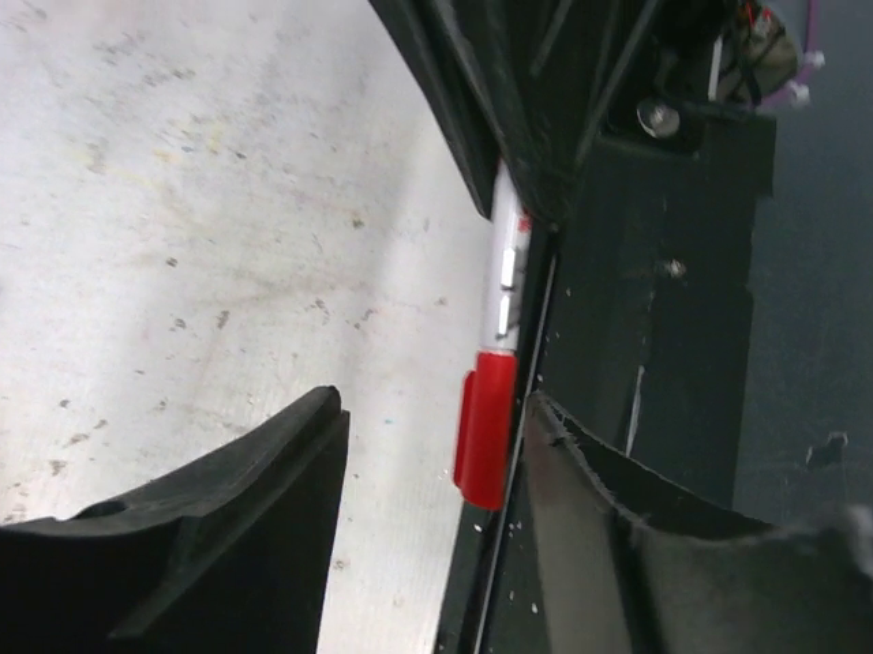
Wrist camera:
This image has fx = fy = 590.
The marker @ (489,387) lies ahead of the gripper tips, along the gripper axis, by 6 mm.
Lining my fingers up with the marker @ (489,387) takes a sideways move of 15 mm to the right.
